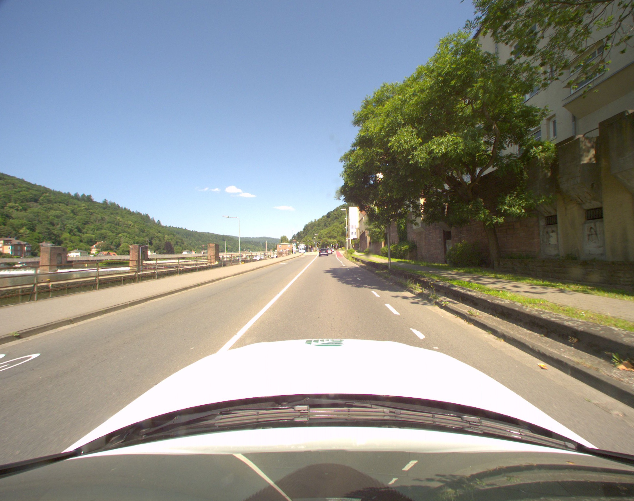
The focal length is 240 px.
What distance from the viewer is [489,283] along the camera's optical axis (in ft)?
23.7

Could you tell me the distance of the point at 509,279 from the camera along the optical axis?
25.5 ft

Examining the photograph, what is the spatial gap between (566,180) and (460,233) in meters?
6.97

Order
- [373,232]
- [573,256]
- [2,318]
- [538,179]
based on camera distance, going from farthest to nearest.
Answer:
[373,232], [538,179], [573,256], [2,318]

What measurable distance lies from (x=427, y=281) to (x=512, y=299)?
343 cm

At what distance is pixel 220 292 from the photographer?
30.2ft

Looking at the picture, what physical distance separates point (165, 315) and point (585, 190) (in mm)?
12976

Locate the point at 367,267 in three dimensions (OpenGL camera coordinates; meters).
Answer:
(3.30, -1.31, -17.03)

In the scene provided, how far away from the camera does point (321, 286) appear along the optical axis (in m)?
9.72

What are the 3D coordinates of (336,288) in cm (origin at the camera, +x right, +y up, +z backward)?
(60, -148, -914)

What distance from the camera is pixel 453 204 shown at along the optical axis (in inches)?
434

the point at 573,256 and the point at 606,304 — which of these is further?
the point at 573,256

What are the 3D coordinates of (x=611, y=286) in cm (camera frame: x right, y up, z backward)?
(726, -93, -594)

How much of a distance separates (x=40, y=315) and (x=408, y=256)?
22.0 meters

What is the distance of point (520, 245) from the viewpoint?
33.7 ft

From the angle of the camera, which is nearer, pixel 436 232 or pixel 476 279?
pixel 476 279

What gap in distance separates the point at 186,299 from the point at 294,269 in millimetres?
10261

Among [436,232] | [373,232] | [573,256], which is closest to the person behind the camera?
[573,256]

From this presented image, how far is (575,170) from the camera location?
750cm

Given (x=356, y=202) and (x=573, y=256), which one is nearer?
(x=573, y=256)

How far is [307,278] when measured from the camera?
12253mm

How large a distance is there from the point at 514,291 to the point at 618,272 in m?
3.02

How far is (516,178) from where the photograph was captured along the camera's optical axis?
1011 centimetres
